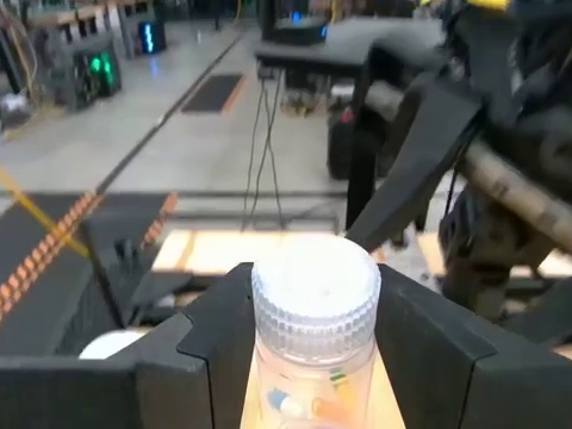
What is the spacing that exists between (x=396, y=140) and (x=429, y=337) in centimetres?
11.3

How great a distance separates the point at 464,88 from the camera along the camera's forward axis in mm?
139

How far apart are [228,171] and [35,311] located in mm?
1418

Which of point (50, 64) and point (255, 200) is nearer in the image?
point (255, 200)

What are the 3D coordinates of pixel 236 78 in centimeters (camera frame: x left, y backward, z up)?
(56.9, -442.2, 156.1)

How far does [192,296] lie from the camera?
0.44 metres

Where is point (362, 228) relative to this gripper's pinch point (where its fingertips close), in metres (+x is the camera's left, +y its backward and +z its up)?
(-0.018, -0.017, 0.016)

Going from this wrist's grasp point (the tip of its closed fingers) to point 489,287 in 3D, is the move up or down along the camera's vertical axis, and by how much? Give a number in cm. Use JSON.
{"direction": "down", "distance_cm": 5.4}

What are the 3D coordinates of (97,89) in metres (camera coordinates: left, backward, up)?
(1.993, -4.012, 1.312)

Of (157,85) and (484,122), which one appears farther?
(157,85)

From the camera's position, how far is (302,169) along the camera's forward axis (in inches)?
101.95

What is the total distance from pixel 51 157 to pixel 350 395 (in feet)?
11.08

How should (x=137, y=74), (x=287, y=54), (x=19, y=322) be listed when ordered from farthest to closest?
1. (x=137, y=74)
2. (x=19, y=322)
3. (x=287, y=54)

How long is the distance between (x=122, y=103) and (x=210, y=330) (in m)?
4.39

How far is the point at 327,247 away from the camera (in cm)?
9.5

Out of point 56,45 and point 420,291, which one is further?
point 56,45

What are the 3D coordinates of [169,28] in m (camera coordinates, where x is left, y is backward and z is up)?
(1.752, -5.769, 2.806)

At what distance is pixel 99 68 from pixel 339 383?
181.15 inches

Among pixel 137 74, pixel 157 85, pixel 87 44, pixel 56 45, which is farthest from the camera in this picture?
pixel 137 74

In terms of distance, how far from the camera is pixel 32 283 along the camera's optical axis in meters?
1.73

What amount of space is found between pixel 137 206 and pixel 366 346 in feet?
7.73

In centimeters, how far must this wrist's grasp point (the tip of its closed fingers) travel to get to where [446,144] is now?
7.2

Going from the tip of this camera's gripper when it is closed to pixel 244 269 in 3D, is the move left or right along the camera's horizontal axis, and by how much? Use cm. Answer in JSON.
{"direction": "left", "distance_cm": 1.8}

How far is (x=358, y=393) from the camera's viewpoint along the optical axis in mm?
103

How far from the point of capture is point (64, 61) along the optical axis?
3.68 meters

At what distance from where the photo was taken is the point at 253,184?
2456 millimetres

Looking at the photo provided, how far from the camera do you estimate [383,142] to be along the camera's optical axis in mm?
195
